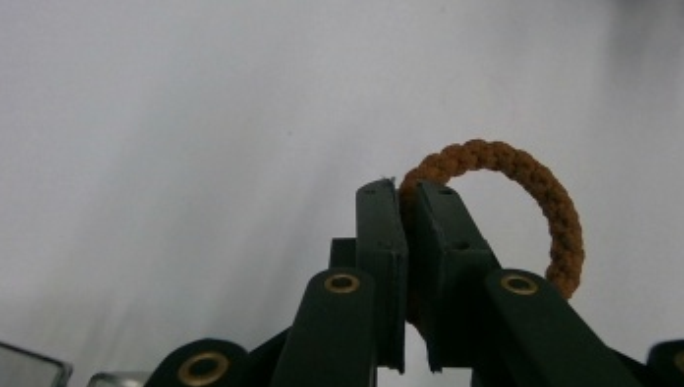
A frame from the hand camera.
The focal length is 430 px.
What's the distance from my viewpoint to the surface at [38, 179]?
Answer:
around 20.8 cm
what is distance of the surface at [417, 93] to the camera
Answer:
around 22.9 cm
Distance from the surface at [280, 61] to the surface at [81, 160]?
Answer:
around 10.9 cm
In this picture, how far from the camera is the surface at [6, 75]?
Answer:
around 22.6 cm
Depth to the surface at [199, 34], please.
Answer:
around 23.8 cm
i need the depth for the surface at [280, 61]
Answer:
around 23.3 cm
